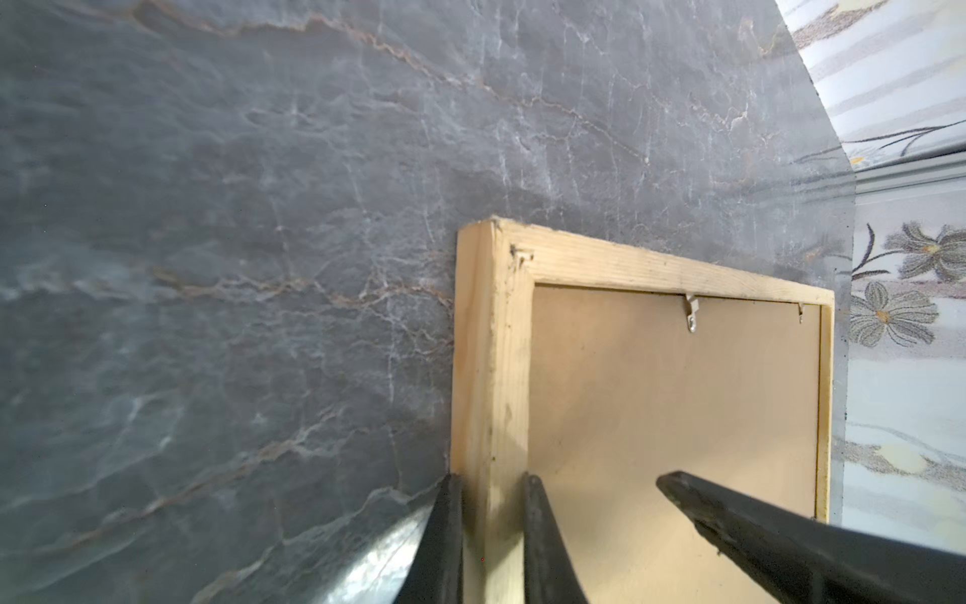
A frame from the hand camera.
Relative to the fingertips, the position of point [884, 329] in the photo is higher.
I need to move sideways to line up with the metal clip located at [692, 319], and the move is 10.3 centimeters to the right.
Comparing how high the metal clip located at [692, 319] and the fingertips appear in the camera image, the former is higher.
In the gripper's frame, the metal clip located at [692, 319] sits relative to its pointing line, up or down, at 0.2 centimeters up.
